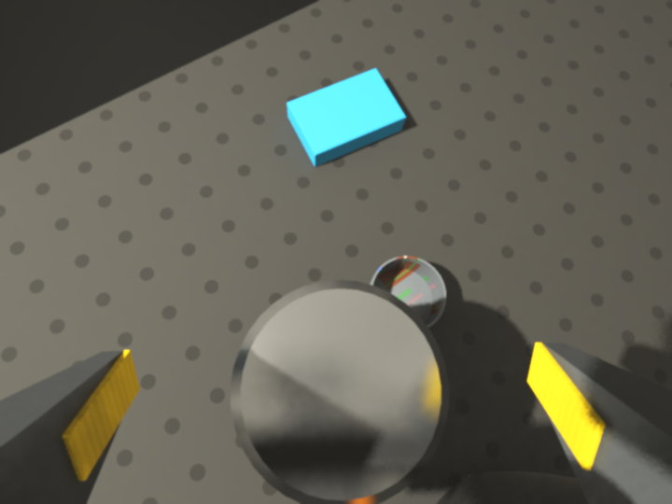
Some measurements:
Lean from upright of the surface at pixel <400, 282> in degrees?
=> 90 degrees
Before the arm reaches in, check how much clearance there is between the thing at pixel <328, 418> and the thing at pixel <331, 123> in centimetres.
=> 10.0 cm
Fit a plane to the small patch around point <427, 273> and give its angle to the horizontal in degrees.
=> 88 degrees
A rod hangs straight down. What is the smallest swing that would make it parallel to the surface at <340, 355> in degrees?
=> 90 degrees
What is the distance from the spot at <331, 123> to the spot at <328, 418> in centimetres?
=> 19.3 cm
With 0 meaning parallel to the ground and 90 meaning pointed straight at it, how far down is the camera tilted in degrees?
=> 73 degrees
